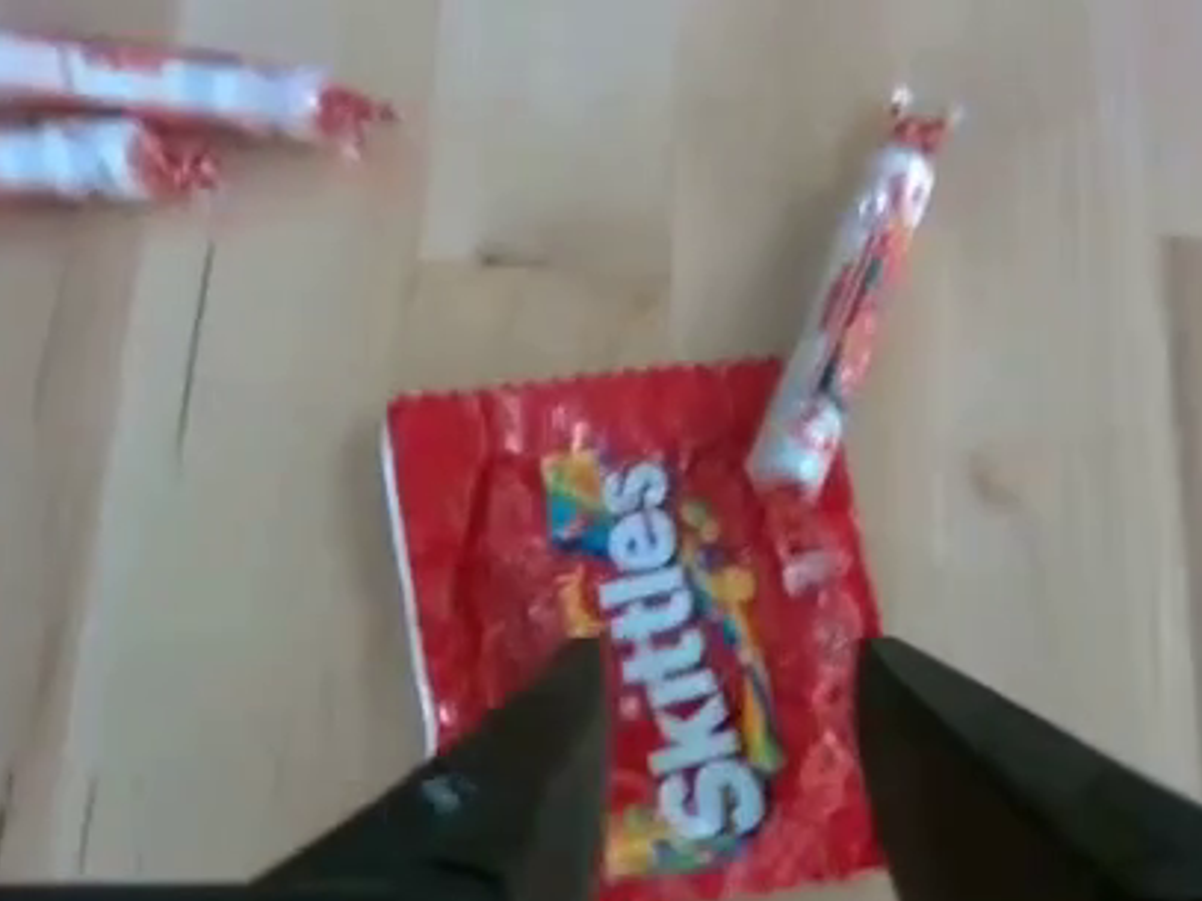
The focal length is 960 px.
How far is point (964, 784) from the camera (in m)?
0.078
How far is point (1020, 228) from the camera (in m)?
0.171
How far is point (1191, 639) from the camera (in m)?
0.158
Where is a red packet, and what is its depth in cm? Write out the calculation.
Location: (589, 527)
Opposite edges: (417, 674), (872, 602)
Span in the image = √((872 - 417)² + (674 - 602)²) = 461 px
True span ≈ 7.1 cm
Depth = focal length × true span / span in the image = 960 × 7.1 / 461 = 14.8 cm
